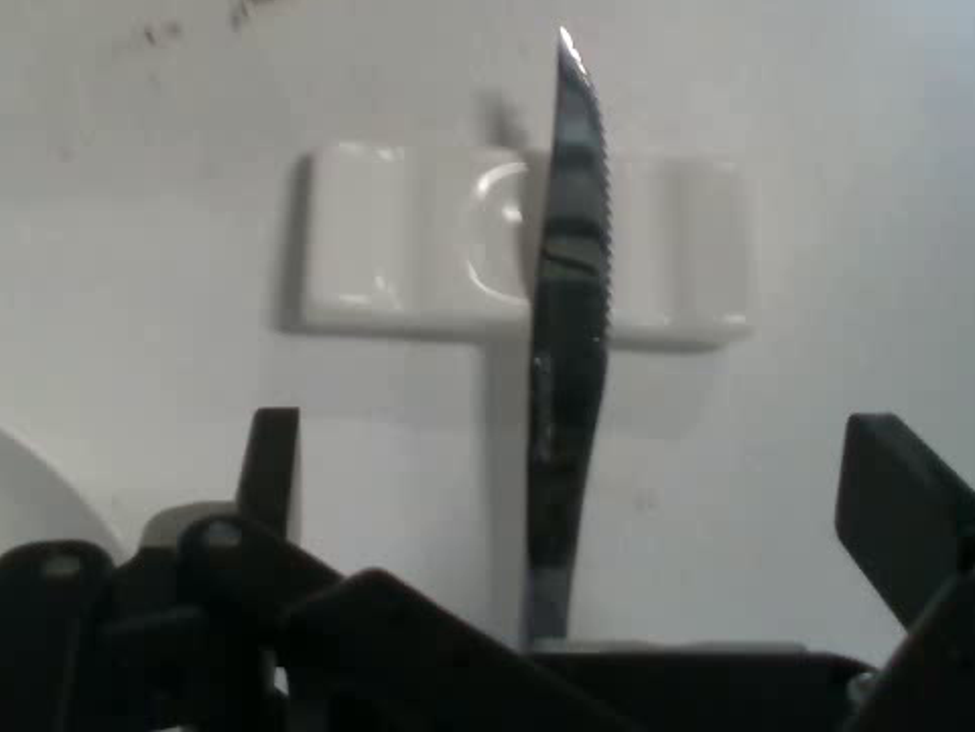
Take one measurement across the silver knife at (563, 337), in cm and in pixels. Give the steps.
Physical size ≈ 1.6 cm
Opposite edges: (530, 336), (603, 339)
Size in pixels = √((603 − 530)² + (339 − 336)²) = 73 px
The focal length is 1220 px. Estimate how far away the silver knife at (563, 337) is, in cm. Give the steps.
Depth = focal length × physical size ÷ size in pixels = 1220 × 1.6 ÷ 73 = 26.7 cm
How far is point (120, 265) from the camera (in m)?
0.291
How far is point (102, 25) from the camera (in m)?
0.300
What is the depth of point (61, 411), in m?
0.285
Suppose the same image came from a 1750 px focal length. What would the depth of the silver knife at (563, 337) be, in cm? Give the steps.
Depth = focal length × physical size ÷ size in pixels = 1750 × 1.6 ÷ 73 = 38.4 cm
